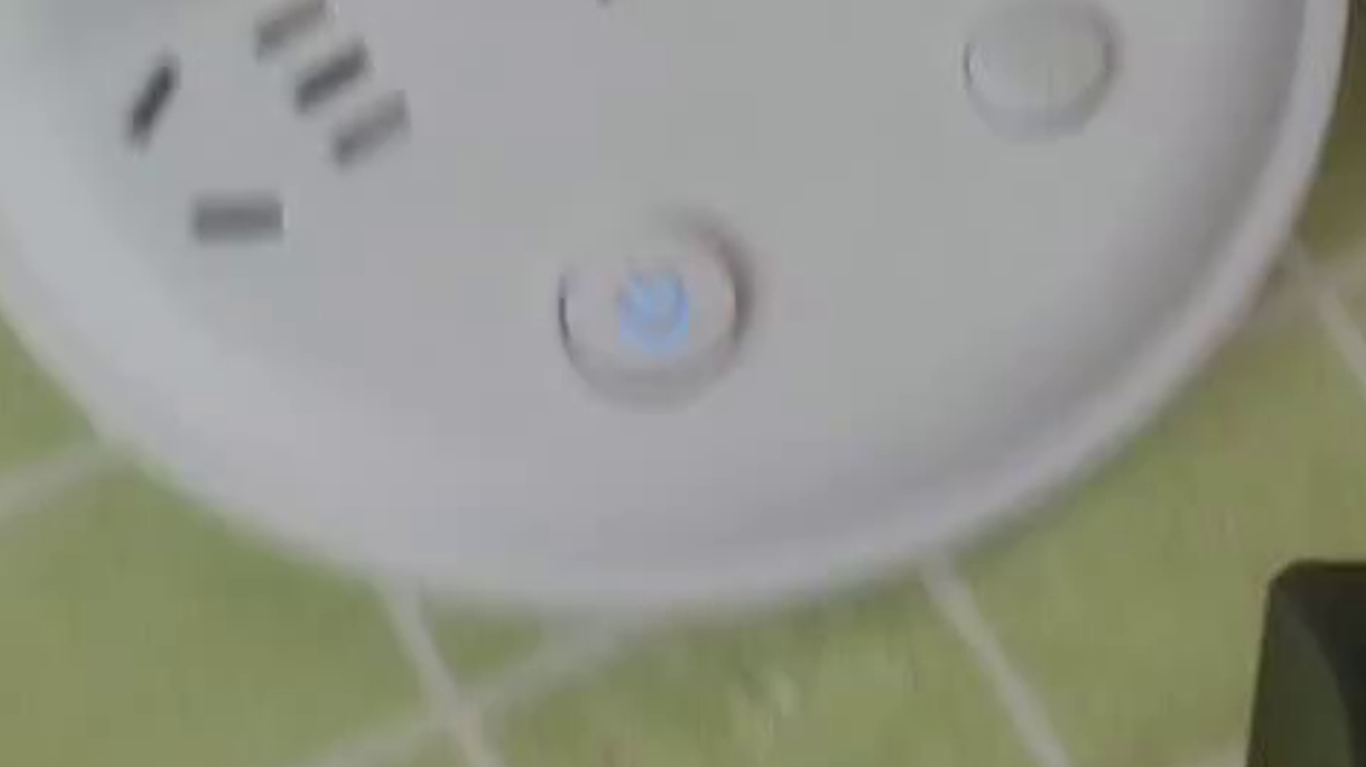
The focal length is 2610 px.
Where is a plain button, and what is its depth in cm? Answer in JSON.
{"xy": [1037, 59], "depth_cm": 23.3}
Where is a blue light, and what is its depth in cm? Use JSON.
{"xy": [658, 311], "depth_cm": 22.6}
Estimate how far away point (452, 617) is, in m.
0.250
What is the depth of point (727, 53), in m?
0.234
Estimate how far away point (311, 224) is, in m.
0.228
